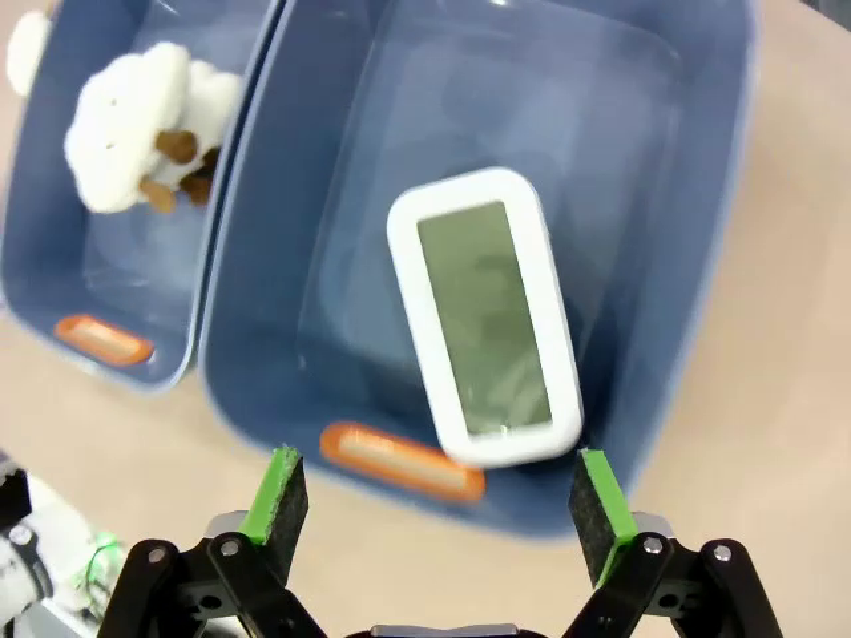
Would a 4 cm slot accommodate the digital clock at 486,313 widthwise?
no

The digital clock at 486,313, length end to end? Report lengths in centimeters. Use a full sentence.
In the real world, the longest dimension of the digital clock at 486,313 is about 13.7 cm.

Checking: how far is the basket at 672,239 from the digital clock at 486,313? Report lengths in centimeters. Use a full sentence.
The real-world distance between the basket at 672,239 and the digital clock at 486,313 is approximately 9.7 cm.

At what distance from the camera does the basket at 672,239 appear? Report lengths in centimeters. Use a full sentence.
Along the camera's viewing axis, the basket at 672,239 is 20.6 cm out.

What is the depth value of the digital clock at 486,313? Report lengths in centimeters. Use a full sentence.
Looking through the camera, the digital clock at 486,313 is about 21.4 cm away.

